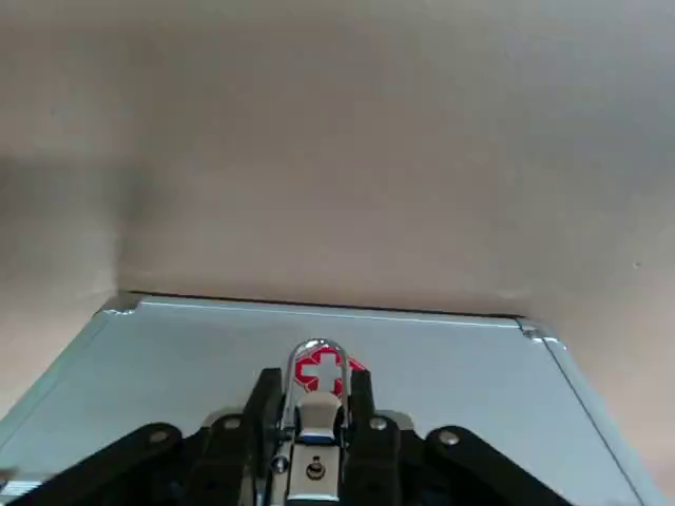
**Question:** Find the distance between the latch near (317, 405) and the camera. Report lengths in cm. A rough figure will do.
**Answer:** Roughly 15 cm.

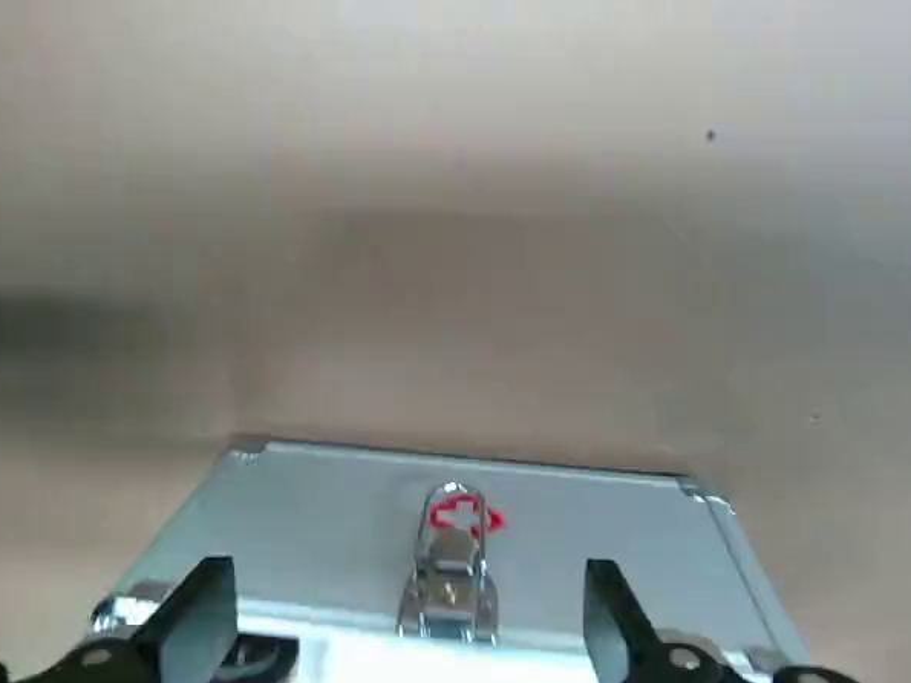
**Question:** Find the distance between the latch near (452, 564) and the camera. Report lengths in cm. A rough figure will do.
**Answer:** Roughly 22 cm.

